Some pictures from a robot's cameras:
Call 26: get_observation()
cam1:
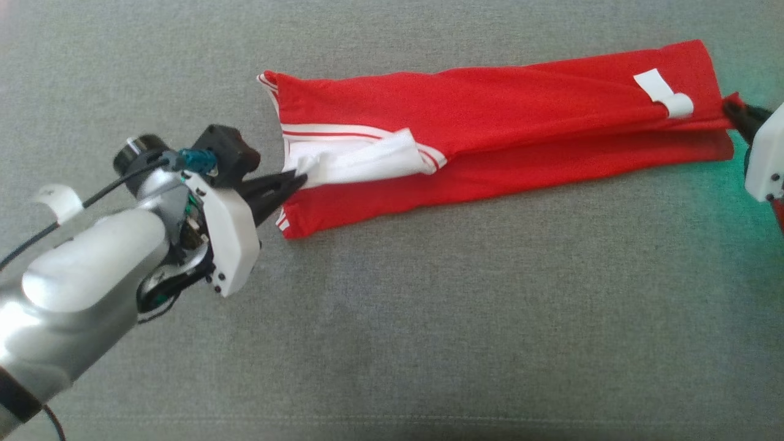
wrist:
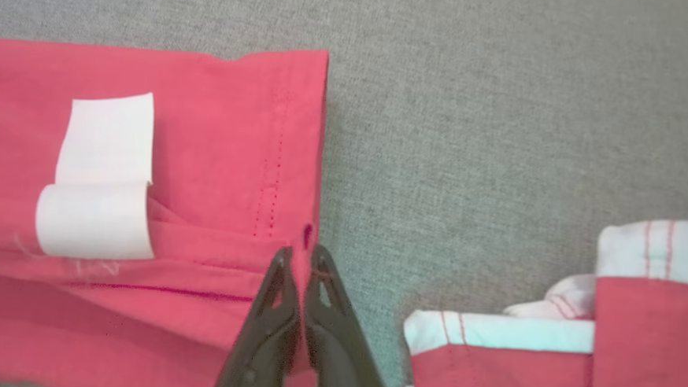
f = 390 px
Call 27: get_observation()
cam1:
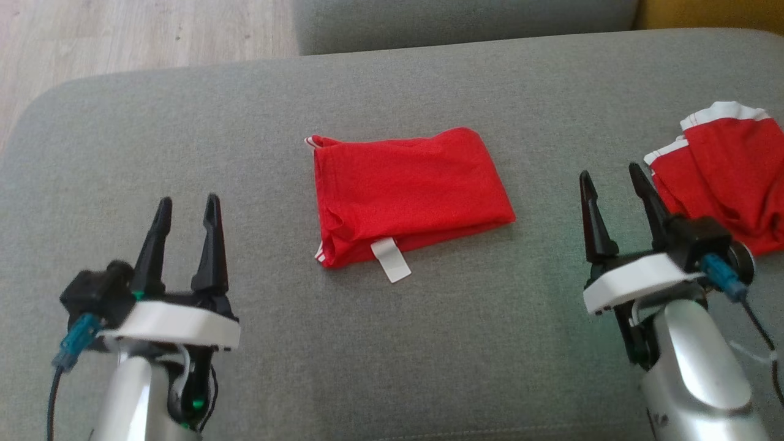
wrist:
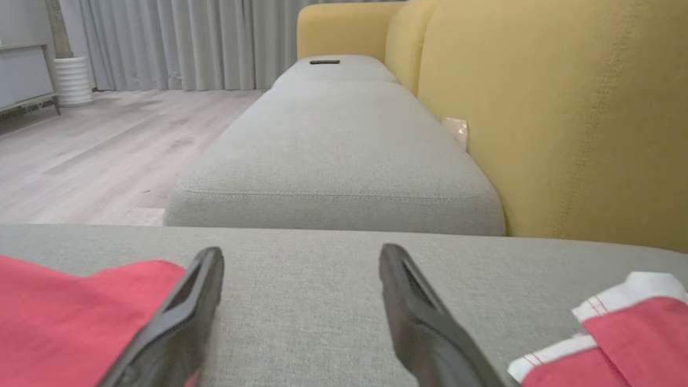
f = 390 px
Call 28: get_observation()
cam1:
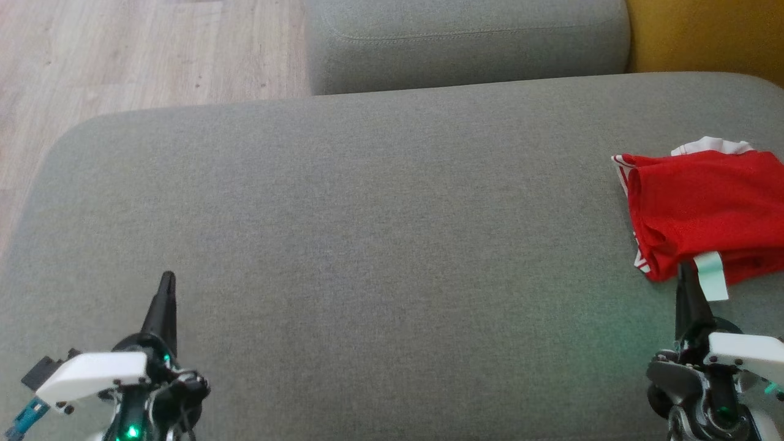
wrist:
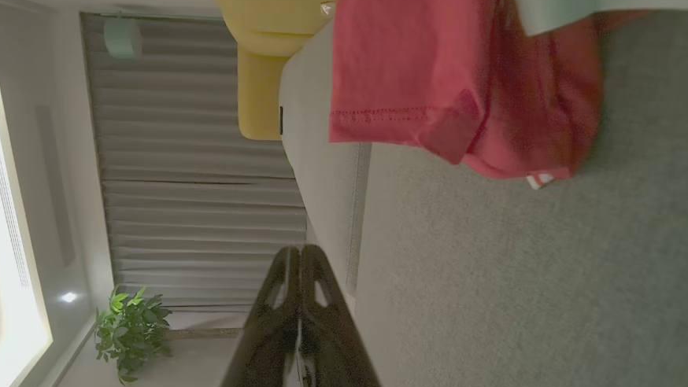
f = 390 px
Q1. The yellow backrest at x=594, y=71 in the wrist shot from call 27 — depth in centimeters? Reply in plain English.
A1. I'd estimate 50.3 cm.

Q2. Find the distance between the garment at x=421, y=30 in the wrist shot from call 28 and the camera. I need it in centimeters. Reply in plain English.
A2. Roughly 17.8 cm.

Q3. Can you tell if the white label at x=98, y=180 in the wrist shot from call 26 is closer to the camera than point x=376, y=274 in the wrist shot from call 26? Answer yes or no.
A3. Yes

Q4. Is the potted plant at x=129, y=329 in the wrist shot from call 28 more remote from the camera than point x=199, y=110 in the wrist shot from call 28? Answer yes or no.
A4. No

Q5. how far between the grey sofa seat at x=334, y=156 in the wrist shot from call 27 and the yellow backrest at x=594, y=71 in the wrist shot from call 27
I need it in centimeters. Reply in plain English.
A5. Roughly 36.8 cm in a straight line.

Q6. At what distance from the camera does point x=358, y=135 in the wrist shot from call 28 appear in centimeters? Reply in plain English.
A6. It's 21.5 cm away.

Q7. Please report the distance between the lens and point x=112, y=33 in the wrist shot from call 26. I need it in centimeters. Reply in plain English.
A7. The camera is 15.5 cm from point x=112, y=33 in the wrist shot from call 26.

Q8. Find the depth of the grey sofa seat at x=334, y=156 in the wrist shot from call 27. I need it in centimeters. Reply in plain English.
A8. 68.0 cm or so.

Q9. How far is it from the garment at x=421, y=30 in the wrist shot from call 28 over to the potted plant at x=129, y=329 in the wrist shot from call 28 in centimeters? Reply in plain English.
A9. They're about 364.9 cm apart.

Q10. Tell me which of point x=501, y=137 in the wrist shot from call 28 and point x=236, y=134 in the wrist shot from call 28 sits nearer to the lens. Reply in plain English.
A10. Point x=501, y=137 in the wrist shot from call 28 is closest.

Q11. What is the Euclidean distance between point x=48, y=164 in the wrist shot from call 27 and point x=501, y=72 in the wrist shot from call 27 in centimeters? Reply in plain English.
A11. That's roughly 191.6 cm.

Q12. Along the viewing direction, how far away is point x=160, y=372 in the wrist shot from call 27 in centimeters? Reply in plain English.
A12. Close to 6.5 cm.

